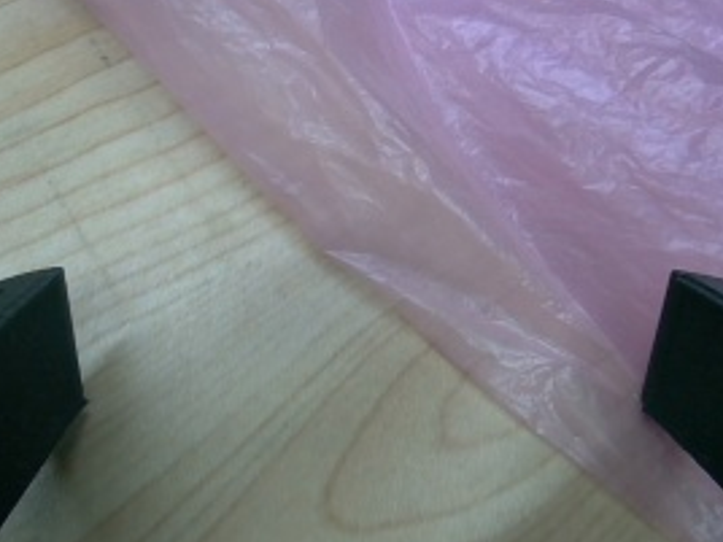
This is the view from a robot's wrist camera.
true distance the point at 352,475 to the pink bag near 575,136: 8.2 cm
